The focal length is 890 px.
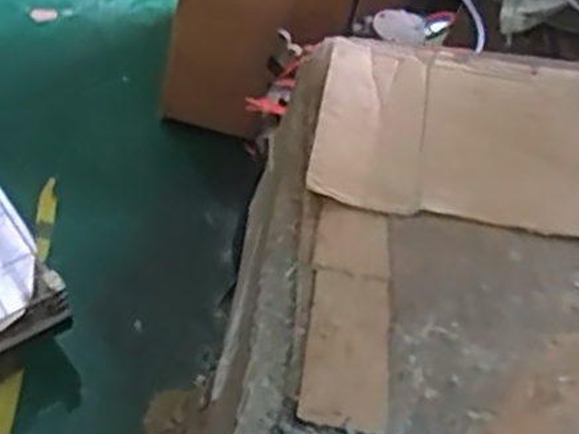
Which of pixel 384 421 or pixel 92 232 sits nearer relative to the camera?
pixel 384 421

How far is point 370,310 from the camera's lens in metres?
0.86

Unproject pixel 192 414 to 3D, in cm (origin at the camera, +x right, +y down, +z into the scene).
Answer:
(-16.9, 34.6, 155.8)

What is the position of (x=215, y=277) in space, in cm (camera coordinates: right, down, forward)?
(-14.7, 11.9, 175.5)

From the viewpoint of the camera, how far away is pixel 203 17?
1828 mm

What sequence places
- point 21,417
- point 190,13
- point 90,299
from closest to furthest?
point 21,417 → point 90,299 → point 190,13

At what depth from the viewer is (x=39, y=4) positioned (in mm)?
2228

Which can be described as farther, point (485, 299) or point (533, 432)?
point (485, 299)

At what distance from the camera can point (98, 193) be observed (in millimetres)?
1813

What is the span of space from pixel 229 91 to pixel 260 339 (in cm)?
108.1

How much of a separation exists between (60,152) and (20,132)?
0.375ft

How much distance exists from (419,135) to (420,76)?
3.57 inches

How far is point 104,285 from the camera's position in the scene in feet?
5.56

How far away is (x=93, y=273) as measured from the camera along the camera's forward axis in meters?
1.71

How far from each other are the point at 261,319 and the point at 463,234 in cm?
22.8

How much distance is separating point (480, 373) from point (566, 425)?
0.280 ft

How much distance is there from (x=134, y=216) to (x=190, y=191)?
141mm

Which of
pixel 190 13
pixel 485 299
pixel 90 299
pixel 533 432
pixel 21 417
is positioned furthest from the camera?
pixel 190 13

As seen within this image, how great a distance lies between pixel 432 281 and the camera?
0.89 metres

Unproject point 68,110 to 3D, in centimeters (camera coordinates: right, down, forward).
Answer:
(-50.2, -24.2, 198.9)

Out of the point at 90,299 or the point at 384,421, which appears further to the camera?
the point at 90,299

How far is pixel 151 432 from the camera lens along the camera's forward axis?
5.046 ft

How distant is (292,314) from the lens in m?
0.87
